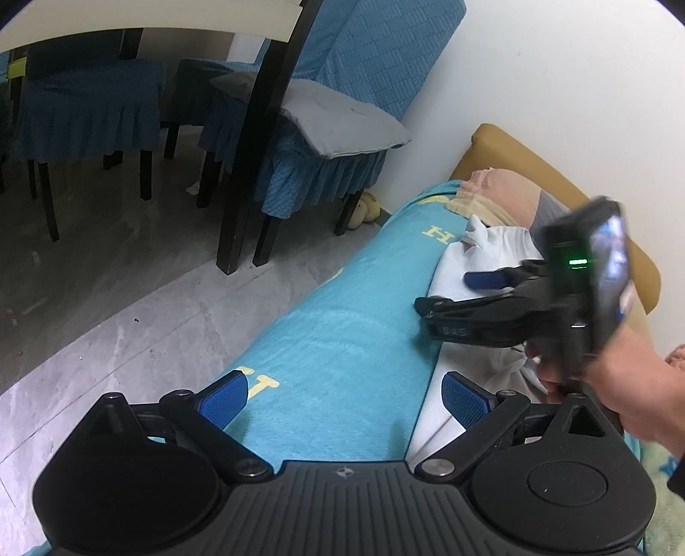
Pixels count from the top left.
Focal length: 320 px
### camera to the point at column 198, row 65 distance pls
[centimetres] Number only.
77.4

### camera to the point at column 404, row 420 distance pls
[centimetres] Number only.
21.9

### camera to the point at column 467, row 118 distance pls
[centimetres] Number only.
94.4

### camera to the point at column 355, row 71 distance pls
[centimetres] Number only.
83.1

